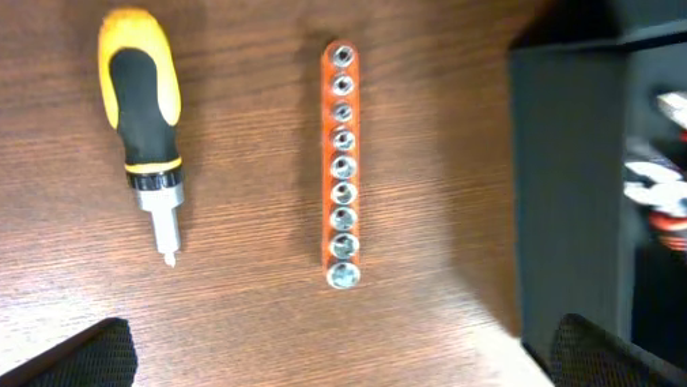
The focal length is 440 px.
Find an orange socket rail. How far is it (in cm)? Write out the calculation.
Pixel: (339, 60)
Opposite edges: (341, 41), (341, 288)
Apparent span = 288 − 41 = 247 px
Actual span ≈ 12.0 cm
Depth = focal length × actual span / apparent span = 440 × 12.0 / 247 = 21.4 cm
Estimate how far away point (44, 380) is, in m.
0.07
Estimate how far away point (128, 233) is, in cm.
22.2
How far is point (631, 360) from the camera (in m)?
0.07
